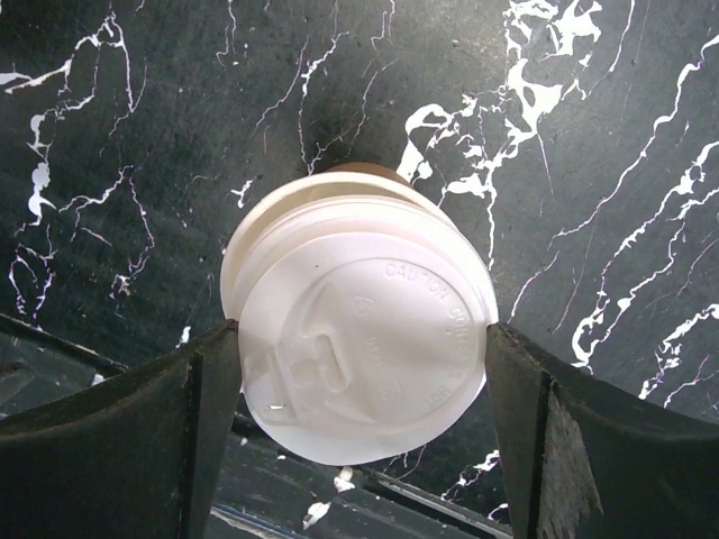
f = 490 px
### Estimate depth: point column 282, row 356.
Roughly 5.7 inches.

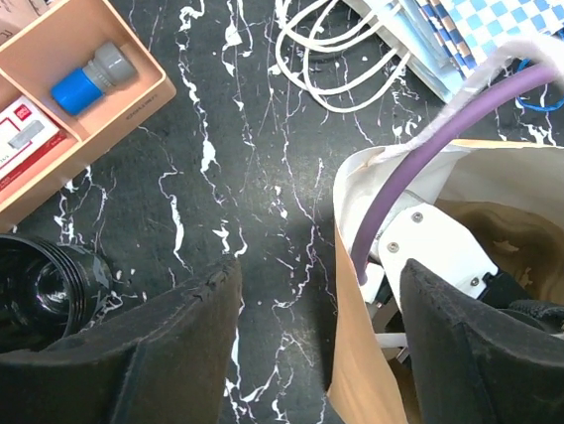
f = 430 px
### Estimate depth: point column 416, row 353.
Roughly 4.9 inches.

